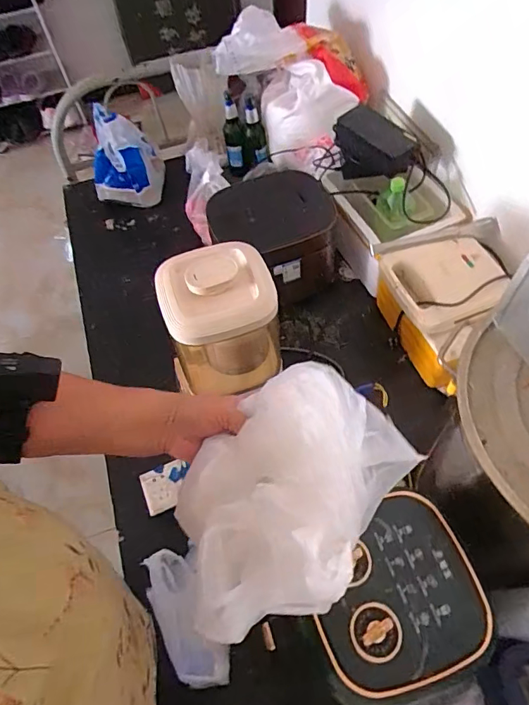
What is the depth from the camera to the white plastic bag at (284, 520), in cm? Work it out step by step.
Edges: (389, 418), (200, 631)
Physical span across the view ≈ 22.5 cm
Span in pixels = √((389 - 200)² + (631 - 418)²) = 285 px
Focal length ≈ 450 px
Depth = focal length × physical span / span in pixels = 450 × 22.5 / 285 = 35.5 cm
